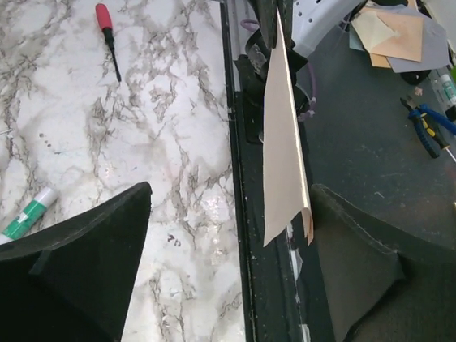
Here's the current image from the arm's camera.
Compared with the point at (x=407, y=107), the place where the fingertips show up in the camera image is lower.
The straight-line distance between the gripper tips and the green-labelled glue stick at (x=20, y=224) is 0.338 meters.
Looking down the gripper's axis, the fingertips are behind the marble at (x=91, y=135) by 0.233 meters.
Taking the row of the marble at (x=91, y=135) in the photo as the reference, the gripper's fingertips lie below it.
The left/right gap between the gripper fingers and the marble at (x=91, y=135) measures 0.217 meters to the left.
